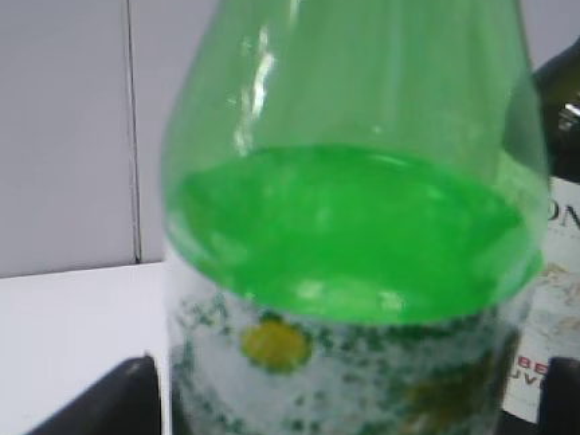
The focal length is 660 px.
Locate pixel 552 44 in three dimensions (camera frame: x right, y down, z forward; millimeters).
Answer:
(168, -110, 414)

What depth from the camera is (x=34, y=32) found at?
314 mm

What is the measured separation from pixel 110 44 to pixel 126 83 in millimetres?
21

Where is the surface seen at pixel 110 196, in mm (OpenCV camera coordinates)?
(-97, -11, 367)

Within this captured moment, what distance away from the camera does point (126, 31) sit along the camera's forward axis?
0.33m

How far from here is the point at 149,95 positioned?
345 mm

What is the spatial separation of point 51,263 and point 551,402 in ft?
1.04

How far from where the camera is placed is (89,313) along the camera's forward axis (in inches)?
12.77

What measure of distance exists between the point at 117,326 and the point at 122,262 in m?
0.07

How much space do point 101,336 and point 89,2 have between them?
6.06 inches

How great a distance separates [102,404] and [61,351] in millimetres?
216

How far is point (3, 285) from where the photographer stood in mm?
341

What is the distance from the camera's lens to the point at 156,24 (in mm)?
327

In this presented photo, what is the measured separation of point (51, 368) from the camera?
28.9 cm

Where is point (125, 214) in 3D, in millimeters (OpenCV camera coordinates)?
(-91, -2, 374)

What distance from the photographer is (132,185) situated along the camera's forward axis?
0.37 m

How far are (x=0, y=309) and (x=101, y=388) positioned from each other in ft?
0.80

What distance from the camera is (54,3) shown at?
31.1cm
